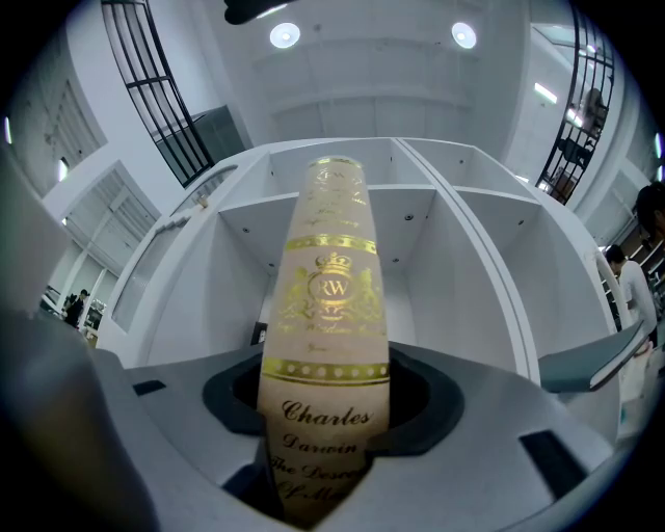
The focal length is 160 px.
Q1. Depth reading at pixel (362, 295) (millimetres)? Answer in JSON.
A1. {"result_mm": 68}

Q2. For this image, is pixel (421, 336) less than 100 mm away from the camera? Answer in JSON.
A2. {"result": false}

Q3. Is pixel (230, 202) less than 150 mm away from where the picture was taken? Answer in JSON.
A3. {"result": false}

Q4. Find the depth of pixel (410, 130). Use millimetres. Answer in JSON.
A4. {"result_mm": 2837}

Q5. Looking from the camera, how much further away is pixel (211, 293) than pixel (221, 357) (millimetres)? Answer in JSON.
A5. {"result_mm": 176}

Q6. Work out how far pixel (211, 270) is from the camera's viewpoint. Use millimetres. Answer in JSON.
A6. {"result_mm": 243}

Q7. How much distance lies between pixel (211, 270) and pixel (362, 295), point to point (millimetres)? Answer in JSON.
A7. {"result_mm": 288}

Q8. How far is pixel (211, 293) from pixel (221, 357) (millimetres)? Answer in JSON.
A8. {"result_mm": 237}

